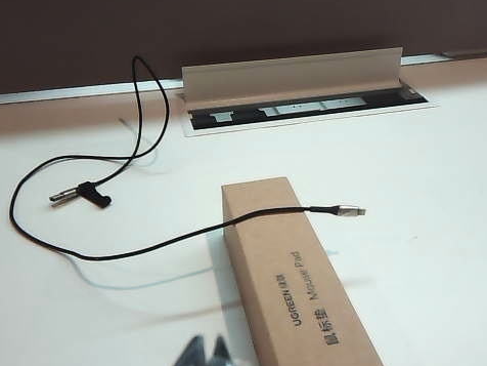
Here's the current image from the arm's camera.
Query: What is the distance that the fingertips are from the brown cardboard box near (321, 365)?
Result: about 22.2 cm
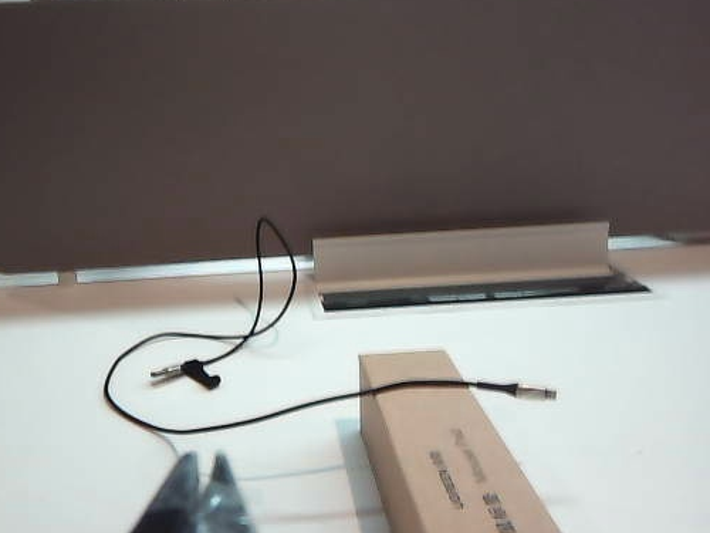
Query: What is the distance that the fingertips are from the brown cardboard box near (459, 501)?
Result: about 28.7 cm
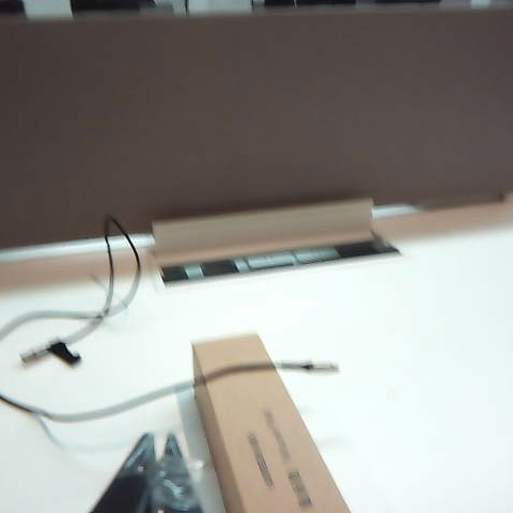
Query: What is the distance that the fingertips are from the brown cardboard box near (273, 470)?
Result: about 26.9 cm
